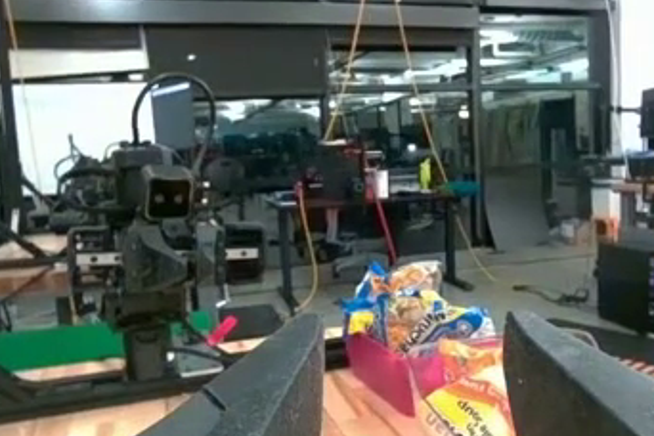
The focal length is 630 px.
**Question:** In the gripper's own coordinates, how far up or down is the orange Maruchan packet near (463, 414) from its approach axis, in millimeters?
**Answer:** 237 down

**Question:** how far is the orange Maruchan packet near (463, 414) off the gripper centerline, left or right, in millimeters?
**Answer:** 61 right

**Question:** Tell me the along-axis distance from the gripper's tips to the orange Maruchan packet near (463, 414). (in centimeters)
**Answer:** 30.6

